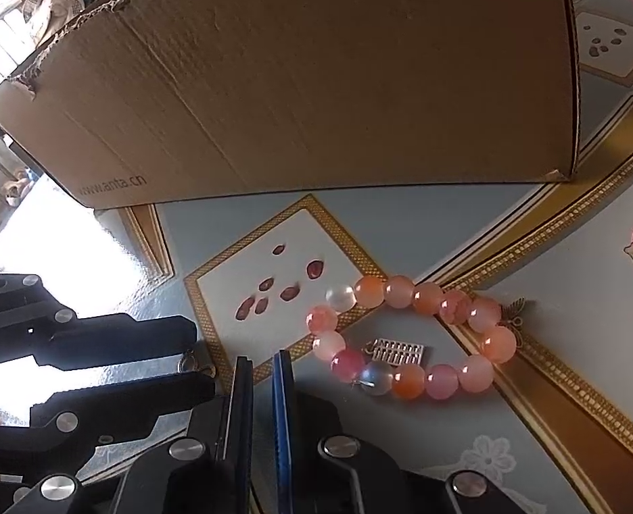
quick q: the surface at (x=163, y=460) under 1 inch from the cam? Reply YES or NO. NO
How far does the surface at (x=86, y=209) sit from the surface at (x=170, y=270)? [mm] 138 millimetres
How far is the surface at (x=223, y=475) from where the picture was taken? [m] 0.075 metres
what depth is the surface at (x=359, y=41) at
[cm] 10.8 centimetres
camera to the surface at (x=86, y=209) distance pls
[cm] 27.1 centimetres
